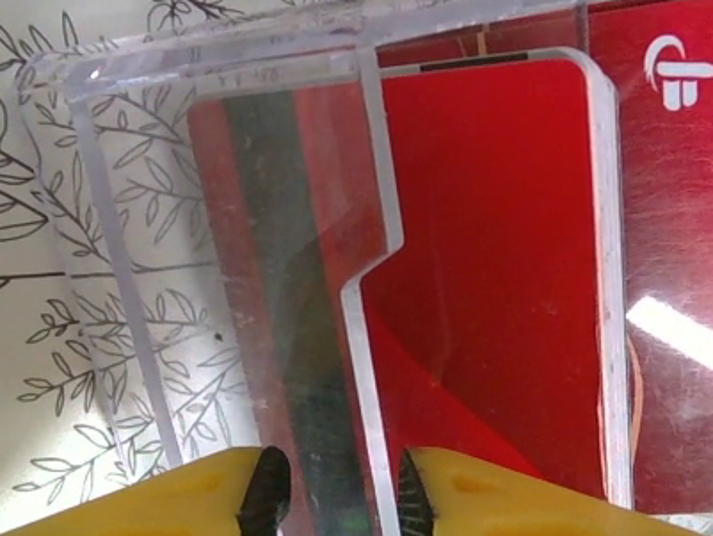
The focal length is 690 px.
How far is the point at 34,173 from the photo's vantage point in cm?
8.9

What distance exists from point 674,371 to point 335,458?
0.194 feet

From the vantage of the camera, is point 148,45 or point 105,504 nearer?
point 105,504

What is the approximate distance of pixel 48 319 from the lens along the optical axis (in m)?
0.094

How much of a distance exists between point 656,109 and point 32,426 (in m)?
0.098

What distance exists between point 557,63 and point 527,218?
0.76 inches

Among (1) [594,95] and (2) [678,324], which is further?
(2) [678,324]

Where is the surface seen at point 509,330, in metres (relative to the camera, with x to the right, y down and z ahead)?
(0.020, 0.008, 0.092)

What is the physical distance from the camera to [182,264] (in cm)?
10.8

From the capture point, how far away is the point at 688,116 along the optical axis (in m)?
0.098

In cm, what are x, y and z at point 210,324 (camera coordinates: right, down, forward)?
(-2.4, 0.9, 11.4)

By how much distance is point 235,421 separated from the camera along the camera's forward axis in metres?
0.121

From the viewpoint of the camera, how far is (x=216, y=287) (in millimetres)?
113

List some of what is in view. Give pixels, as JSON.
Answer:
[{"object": "clear case", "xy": [132, 152]}]

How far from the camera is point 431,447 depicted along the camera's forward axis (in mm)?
90

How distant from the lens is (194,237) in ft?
0.357

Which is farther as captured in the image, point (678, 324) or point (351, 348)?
point (678, 324)

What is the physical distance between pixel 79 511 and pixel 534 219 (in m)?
0.062
